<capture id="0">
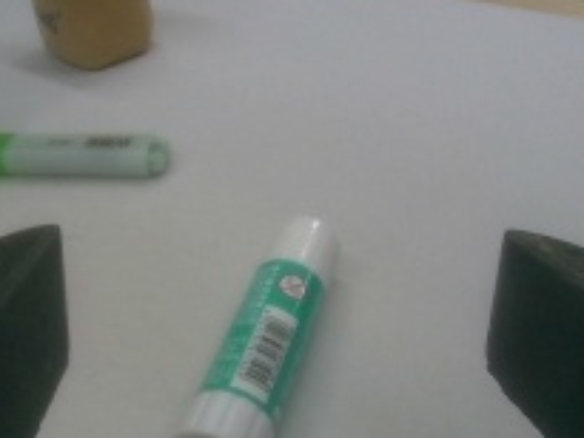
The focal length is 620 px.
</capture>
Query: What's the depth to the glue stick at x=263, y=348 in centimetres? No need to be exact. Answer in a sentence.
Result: The glue stick at x=263, y=348 is at a depth of 18 cm.
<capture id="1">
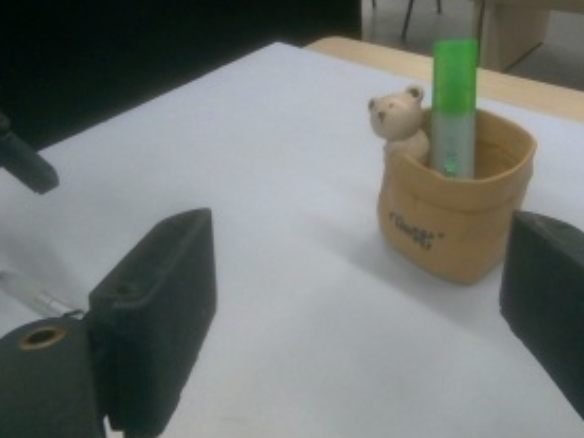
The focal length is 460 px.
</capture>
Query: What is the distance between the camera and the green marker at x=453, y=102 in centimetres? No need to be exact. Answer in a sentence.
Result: Looking through the camera, the green marker at x=453, y=102 is about 25 cm away.
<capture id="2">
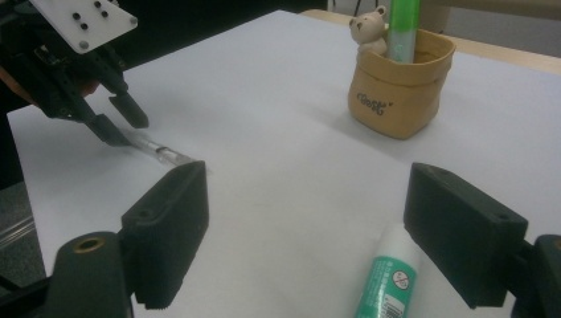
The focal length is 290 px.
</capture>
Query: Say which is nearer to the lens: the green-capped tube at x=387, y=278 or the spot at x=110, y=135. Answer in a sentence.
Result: In the depth comparison of the green-capped tube at x=387, y=278 and the spot at x=110, y=135, the closer one is the green-capped tube at x=387, y=278.
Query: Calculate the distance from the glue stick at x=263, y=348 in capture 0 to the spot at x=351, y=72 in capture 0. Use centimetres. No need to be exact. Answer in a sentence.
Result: Measured in 3D, the distance from the glue stick at x=263, y=348 in capture 0 to the spot at x=351, y=72 in capture 0 is 24 cm.
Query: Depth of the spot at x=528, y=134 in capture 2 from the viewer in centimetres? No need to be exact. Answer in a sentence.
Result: The spot at x=528, y=134 in capture 2 lies at roughly 26 cm from the camera.
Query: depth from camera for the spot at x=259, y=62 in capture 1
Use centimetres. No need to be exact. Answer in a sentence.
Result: The depth of the spot at x=259, y=62 in capture 1 is 56 cm.
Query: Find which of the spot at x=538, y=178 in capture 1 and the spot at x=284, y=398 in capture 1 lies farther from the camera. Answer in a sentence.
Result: Depth comparison of the spot at x=538, y=178 in capture 1 and the spot at x=284, y=398 in capture 1: the farther is the spot at x=538, y=178 in capture 1.
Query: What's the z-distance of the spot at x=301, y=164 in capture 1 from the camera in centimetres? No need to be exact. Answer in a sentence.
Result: Looking through the camera, the spot at x=301, y=164 in capture 1 is about 38 cm away.
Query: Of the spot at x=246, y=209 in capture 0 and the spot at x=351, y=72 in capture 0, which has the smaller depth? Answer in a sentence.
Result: Comparing the spot at x=246, y=209 in capture 0 with the spot at x=351, y=72 in capture 0, the nearer to the camera is the spot at x=246, y=209 in capture 0.
